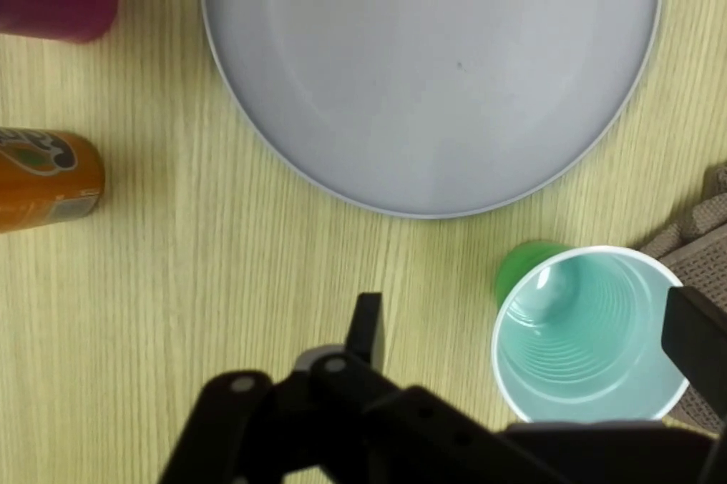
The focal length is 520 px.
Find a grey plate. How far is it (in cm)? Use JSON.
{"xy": [429, 102], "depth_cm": 32.5}
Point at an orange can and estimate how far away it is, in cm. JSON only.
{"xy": [31, 169], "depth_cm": 27.2}
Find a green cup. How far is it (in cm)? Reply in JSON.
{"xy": [584, 370], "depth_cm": 31.3}
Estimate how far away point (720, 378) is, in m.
0.132
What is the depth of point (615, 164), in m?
0.334
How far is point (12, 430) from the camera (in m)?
0.365
